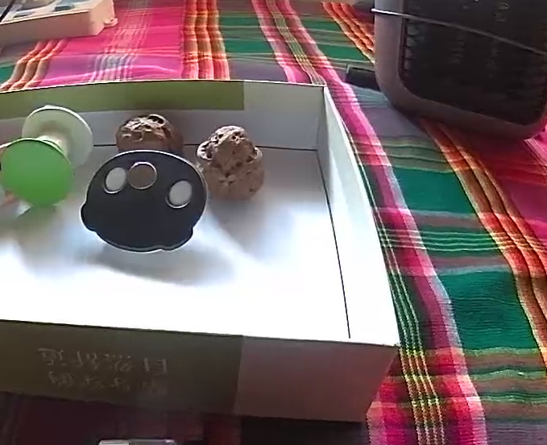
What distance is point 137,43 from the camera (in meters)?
0.377

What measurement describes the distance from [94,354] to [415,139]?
8.61 inches

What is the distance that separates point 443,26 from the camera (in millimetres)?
254

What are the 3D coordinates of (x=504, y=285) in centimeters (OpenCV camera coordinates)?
(9.5, 2.0, 18.6)

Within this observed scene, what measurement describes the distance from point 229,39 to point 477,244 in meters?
0.272

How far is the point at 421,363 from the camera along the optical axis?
15.4cm

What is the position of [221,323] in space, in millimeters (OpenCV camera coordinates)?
(-16, 32, 155)

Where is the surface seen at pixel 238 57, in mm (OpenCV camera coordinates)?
(-20, -120, 350)

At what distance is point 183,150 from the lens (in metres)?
0.233

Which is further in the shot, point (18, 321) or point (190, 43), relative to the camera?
point (190, 43)

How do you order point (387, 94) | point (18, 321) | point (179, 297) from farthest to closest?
point (387, 94) > point (179, 297) > point (18, 321)

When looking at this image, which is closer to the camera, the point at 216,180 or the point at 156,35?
the point at 216,180

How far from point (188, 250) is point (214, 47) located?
24.2 centimetres

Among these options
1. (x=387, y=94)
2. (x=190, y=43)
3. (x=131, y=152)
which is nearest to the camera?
(x=131, y=152)

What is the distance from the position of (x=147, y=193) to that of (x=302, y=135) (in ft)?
0.296

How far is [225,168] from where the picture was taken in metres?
0.188

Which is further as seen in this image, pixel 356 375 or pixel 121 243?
pixel 121 243

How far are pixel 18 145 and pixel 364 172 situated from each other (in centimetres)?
15.5

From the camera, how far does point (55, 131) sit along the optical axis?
0.199 metres

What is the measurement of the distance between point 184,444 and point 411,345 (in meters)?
0.087

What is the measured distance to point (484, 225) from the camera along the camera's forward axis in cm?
21.7

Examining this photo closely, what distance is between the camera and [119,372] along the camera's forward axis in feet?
0.373

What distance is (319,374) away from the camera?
115 millimetres
